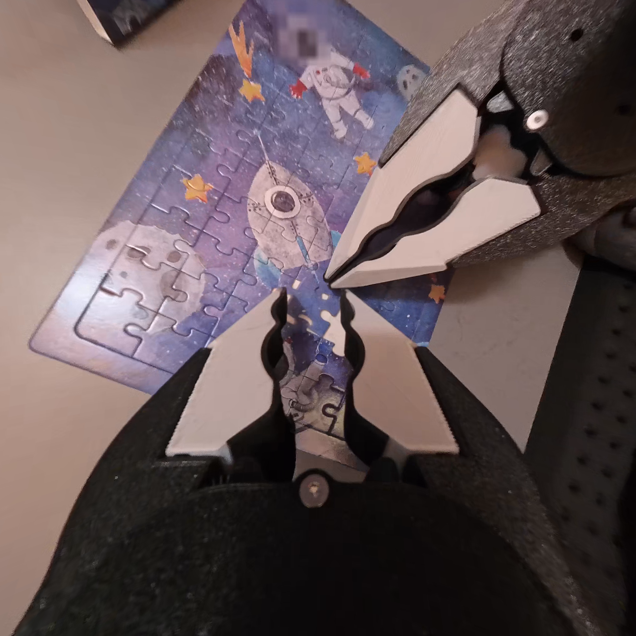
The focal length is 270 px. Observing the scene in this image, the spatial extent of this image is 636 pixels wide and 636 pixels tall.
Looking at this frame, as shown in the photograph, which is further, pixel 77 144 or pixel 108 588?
pixel 77 144

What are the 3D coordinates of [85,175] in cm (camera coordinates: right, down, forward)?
(-12.8, -7.9, 14.7)

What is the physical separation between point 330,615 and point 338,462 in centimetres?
14.5

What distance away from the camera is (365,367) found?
0.277ft

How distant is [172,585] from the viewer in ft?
0.132

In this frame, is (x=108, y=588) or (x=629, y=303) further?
(x=629, y=303)

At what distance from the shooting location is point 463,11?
226mm

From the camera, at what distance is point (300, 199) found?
17.8cm

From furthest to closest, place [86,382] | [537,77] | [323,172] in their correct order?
[323,172] > [86,382] > [537,77]

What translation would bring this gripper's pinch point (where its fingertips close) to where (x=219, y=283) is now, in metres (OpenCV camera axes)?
(-0.060, -0.007, 0.009)

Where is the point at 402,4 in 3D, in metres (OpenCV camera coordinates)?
(0.067, -0.247, 0.210)

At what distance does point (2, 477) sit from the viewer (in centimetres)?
13.0

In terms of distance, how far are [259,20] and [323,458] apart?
0.961 feet

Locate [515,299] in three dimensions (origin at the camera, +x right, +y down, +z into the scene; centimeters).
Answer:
(16.3, -1.5, 22.1)

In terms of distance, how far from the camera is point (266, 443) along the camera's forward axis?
0.072m

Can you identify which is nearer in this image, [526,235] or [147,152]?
[526,235]

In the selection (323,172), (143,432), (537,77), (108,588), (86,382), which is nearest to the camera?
(108,588)

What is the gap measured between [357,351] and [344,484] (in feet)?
0.177

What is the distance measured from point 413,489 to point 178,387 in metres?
0.066

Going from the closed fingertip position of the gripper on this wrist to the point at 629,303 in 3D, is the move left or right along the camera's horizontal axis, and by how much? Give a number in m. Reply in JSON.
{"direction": "right", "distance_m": 0.262}

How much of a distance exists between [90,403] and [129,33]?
0.703 feet

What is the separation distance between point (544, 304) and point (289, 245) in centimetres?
22.2

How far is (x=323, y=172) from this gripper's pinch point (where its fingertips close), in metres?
0.091

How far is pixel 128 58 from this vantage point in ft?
0.514

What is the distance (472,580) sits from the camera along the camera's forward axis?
4.1cm

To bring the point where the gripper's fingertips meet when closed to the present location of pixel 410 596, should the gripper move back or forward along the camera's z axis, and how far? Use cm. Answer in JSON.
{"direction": "back", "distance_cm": 11.3}

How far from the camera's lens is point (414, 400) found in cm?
7.4
